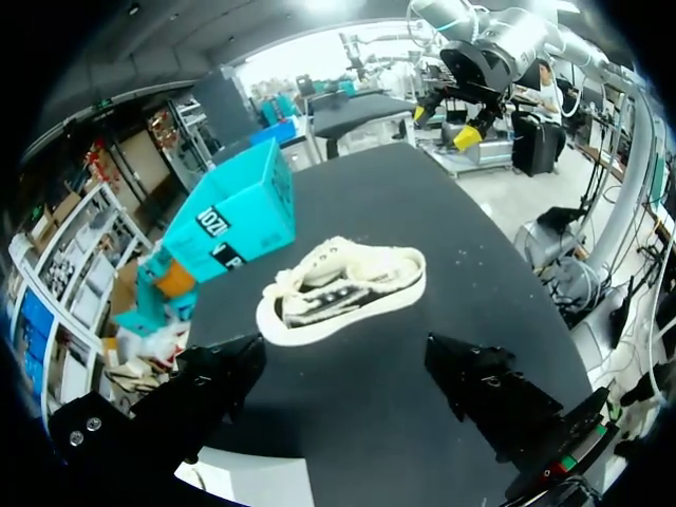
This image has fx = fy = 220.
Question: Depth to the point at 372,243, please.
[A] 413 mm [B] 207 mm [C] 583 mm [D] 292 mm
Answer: A

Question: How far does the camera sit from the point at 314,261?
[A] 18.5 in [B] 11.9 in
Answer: B

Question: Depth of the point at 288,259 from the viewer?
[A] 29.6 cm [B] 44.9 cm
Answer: B

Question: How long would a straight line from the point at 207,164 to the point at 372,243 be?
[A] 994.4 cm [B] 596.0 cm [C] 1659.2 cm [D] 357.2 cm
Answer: D

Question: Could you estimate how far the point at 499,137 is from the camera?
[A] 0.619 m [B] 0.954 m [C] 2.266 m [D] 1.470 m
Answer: D

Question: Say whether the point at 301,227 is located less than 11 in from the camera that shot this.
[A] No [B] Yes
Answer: A

